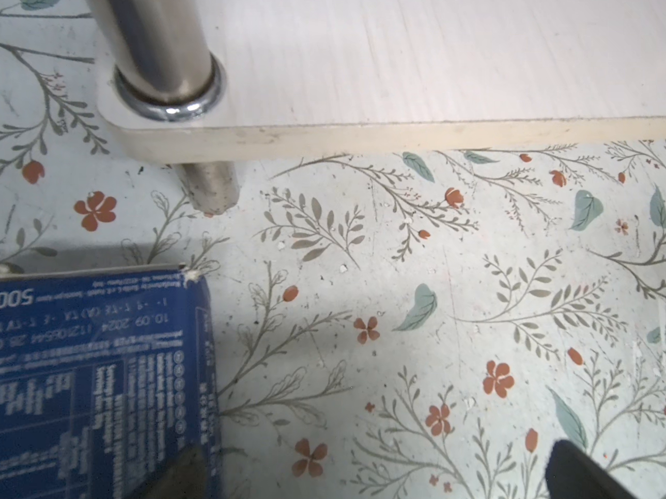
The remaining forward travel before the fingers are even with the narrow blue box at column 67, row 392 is 1.2 centimeters.
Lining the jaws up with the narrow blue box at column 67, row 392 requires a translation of 9.0 centimeters to the left and 1.1 centimeters up.
